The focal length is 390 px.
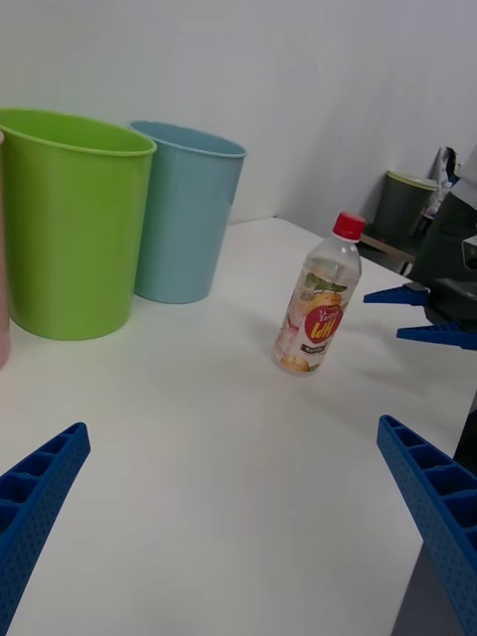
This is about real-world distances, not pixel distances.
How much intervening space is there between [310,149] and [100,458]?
90.0cm

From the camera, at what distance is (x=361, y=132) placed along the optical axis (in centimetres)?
112.8

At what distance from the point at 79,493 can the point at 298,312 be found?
11.01 inches

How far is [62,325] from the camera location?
1.365ft

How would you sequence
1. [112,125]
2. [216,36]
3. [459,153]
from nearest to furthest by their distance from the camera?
[112,125], [216,36], [459,153]

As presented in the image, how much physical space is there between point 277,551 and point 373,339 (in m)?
0.396

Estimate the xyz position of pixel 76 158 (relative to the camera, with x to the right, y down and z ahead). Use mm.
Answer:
(-135, -136, 326)

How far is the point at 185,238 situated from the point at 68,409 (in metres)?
0.253

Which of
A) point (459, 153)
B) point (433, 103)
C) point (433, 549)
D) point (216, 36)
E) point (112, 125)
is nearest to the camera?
point (433, 549)

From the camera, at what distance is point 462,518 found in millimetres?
109

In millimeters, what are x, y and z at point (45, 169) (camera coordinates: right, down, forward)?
(-162, -128, 328)

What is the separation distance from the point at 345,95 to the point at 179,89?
55.7 cm

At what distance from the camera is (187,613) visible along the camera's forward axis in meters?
0.251

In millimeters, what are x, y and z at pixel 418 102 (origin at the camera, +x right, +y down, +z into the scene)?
(606, -724, 1289)

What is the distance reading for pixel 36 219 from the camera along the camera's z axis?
0.354m

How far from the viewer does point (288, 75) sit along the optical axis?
77.4 cm

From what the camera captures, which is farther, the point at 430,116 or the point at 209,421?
the point at 430,116

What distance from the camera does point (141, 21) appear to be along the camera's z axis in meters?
0.499

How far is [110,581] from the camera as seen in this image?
25.1 cm

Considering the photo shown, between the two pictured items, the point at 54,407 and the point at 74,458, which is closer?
the point at 74,458

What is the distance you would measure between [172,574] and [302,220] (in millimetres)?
989

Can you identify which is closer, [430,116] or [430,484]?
[430,484]

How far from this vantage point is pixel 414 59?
112.4cm
